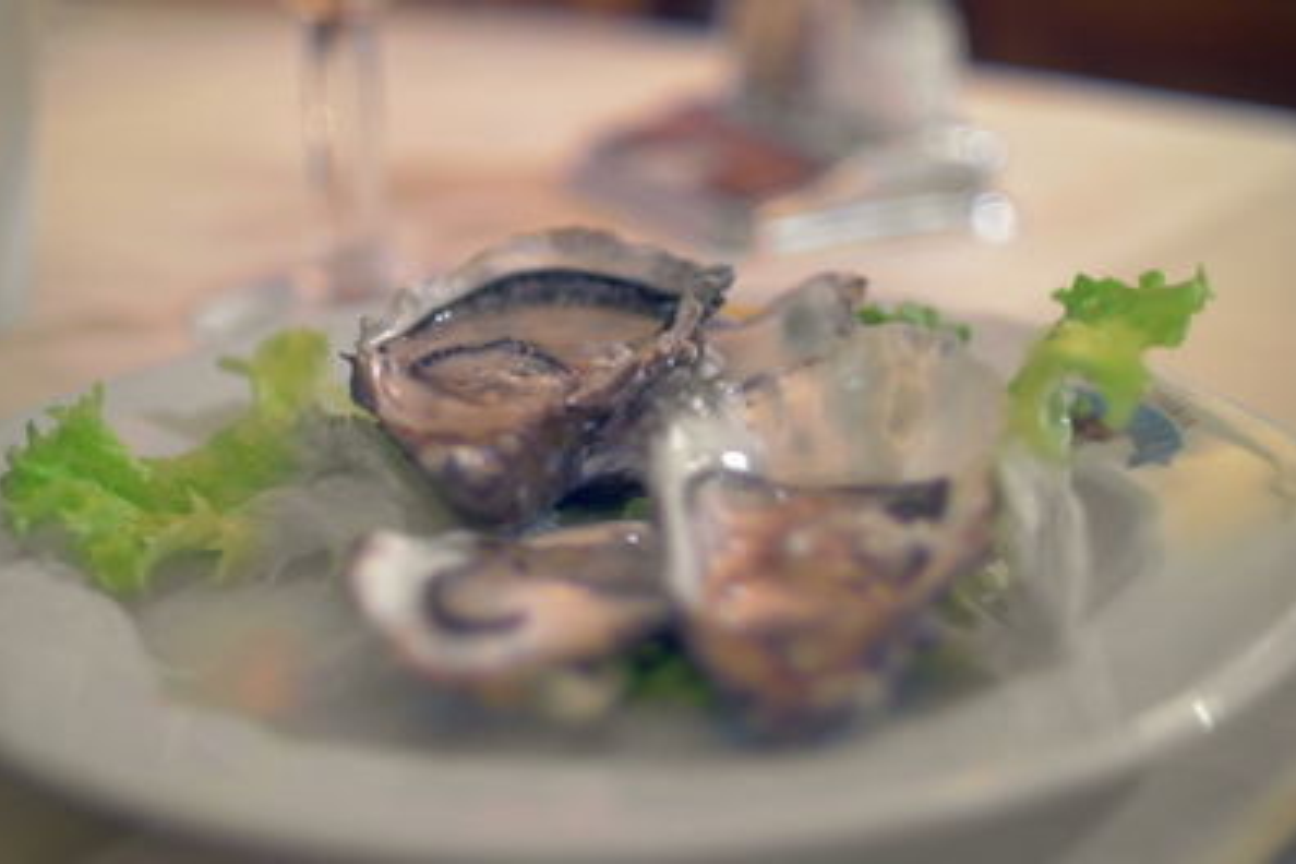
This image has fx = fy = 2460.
Q1. Judging by the image, how wide do you think the oyster at (826, 518) is? No need to be exact.
A1. 2 in

Q2. Tell me the distance from the viewpoint to the curly lettuce at (171, 489). No need to be exact.
A2. 19 in

